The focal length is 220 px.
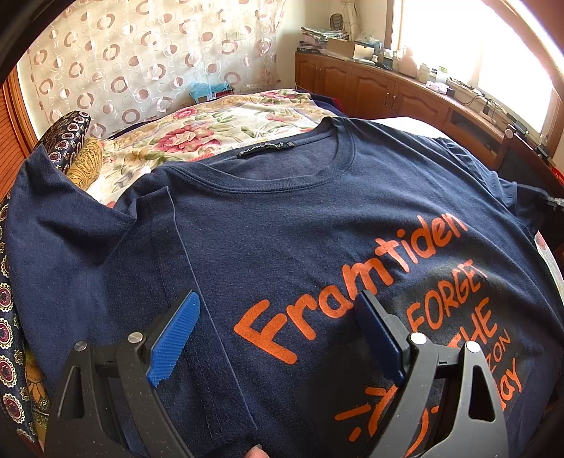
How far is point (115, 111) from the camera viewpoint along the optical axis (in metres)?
1.141

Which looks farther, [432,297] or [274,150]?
[274,150]

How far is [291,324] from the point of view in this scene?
0.105 m

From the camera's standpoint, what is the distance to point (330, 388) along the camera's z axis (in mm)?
84

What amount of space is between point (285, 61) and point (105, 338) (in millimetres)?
2188

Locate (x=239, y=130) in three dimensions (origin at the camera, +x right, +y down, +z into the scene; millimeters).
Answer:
(-143, -414, 771)

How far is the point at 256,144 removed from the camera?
0.210m

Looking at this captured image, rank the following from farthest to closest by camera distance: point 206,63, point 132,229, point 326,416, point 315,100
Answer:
point 206,63 > point 315,100 > point 132,229 > point 326,416

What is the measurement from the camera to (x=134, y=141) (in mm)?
795

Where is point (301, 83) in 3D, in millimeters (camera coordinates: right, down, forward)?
(233, -1429, 1654)

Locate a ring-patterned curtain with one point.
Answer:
(140, 52)

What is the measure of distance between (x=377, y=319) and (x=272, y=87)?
2.100 metres

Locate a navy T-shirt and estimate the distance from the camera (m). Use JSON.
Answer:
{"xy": [282, 219], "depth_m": 0.144}

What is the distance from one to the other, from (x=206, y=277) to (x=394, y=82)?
1.453 meters

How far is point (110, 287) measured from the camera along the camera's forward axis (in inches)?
4.45

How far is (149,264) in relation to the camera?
0.402ft

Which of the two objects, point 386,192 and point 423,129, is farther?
point 423,129

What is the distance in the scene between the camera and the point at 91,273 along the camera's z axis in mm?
111
